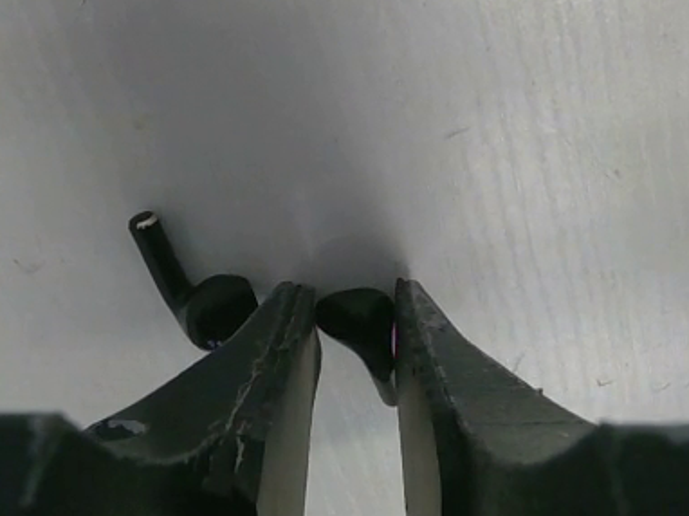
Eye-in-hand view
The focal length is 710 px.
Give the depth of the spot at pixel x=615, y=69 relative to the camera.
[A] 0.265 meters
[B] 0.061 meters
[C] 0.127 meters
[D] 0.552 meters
C
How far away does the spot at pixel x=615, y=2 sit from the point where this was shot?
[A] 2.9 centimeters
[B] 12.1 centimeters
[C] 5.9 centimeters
B
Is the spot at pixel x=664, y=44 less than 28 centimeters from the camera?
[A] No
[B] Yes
B
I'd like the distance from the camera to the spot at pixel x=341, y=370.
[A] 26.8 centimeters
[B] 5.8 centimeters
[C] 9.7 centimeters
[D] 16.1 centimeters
D
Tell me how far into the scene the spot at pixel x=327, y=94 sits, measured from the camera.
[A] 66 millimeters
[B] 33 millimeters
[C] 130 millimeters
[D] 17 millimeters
C
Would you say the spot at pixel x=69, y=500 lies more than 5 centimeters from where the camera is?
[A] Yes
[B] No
B
